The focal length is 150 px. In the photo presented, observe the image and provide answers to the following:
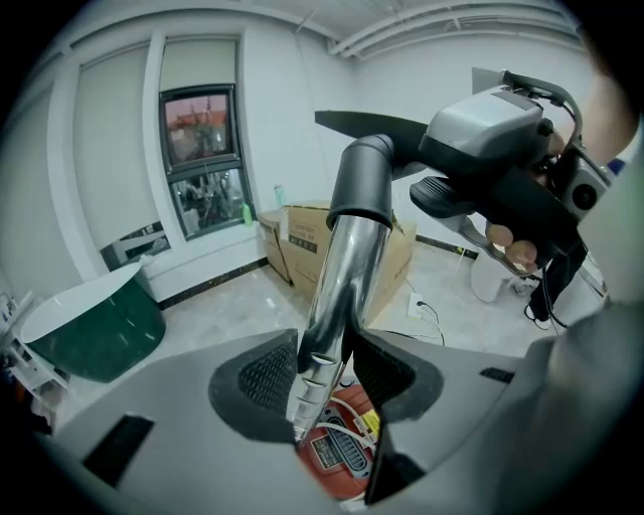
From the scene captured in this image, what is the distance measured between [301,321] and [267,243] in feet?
2.296

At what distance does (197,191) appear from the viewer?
1.135 m

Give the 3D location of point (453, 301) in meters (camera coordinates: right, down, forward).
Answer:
(0.937, 0.338, 0.894)

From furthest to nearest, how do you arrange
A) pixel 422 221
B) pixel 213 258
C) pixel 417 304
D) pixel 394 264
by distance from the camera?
pixel 422 221 > pixel 213 258 > pixel 417 304 > pixel 394 264

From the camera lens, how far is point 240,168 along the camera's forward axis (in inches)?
51.94

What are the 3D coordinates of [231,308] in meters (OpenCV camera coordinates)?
(-0.712, 0.408, 1.025)

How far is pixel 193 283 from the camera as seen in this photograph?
111.4 cm

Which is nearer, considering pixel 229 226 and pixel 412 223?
pixel 412 223

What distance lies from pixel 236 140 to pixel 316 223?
142.1cm

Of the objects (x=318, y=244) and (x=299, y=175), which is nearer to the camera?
(x=318, y=244)

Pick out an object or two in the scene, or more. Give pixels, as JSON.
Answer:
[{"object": "chrome vacuum wand", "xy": [336, 283]}]

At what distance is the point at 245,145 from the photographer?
113.8cm

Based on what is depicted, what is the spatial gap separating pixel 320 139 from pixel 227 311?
1894 mm

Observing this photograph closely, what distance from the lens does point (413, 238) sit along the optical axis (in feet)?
3.317

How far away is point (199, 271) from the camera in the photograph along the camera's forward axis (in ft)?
3.700

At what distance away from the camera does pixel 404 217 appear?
175.1 cm

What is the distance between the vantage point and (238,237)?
1.291 metres

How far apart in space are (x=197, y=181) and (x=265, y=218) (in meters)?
0.836
